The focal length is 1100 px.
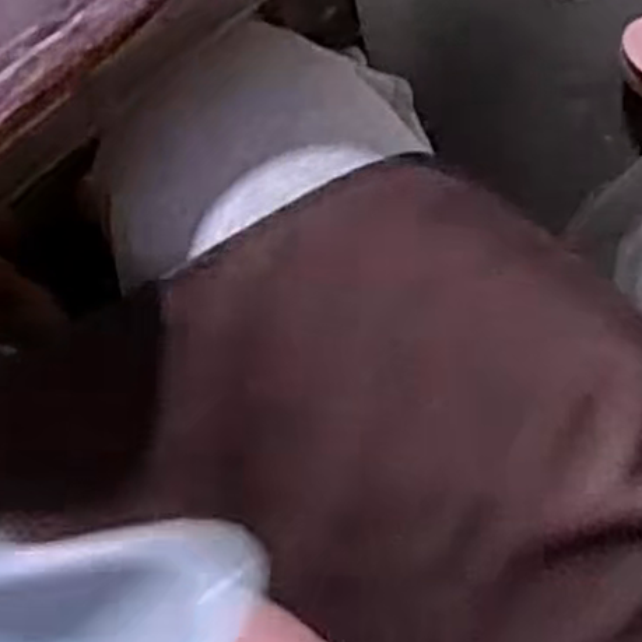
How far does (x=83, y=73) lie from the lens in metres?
0.32

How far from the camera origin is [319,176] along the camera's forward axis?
0.36 m

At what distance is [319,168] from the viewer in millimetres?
358

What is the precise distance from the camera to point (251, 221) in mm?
355

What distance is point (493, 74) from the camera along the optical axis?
101.0 cm

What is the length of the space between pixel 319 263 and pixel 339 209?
0.02m

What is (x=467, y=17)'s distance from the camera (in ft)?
3.27

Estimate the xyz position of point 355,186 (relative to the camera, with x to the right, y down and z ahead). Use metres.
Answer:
(0.011, -0.044, 0.362)

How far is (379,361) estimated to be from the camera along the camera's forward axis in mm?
394

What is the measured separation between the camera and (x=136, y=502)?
41.0 cm

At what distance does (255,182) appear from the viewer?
0.36 metres

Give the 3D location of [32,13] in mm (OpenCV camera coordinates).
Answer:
(-85, -91, 314)

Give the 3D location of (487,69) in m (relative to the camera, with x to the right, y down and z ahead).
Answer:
(0.153, -0.232, 1.008)
